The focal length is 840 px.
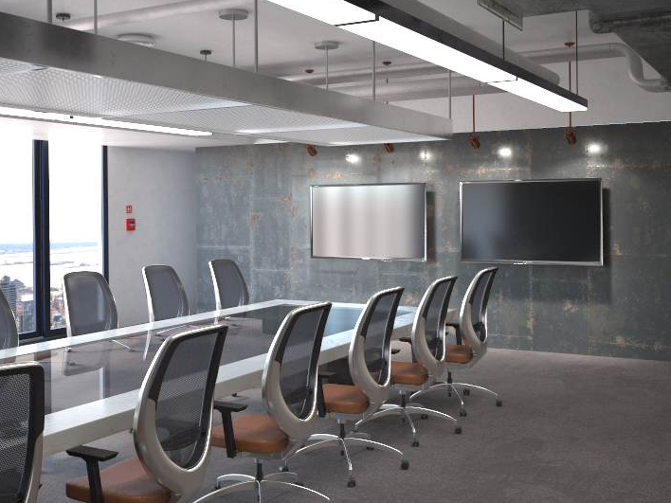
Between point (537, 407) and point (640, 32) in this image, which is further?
point (537, 407)

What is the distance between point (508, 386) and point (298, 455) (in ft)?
10.0

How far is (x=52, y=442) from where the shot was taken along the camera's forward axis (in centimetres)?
344

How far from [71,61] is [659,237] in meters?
7.01

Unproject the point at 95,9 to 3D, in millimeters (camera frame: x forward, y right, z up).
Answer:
(5705, -1661, 1669)

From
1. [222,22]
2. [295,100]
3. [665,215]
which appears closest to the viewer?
[295,100]

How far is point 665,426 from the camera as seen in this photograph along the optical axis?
6384 mm

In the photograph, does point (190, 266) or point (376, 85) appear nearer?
point (376, 85)

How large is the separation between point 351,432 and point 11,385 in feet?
11.8

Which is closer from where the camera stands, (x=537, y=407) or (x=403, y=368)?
(x=403, y=368)

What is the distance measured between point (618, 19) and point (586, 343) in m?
5.50

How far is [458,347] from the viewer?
7228 mm

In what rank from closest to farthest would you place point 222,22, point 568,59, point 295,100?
point 295,100, point 222,22, point 568,59

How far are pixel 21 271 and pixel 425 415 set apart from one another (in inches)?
239

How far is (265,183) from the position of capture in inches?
447

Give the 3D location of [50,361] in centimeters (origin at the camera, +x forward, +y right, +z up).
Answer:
(509, -172, -66)

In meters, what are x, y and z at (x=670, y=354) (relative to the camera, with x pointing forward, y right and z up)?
(8.99, 3.53, -1.08)

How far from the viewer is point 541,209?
9430 millimetres

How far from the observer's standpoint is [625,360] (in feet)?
29.8

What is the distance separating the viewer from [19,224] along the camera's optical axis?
10.4 m

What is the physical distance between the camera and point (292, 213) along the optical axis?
11.2 metres

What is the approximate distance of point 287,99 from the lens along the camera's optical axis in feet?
17.7

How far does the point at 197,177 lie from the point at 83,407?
8.25 metres
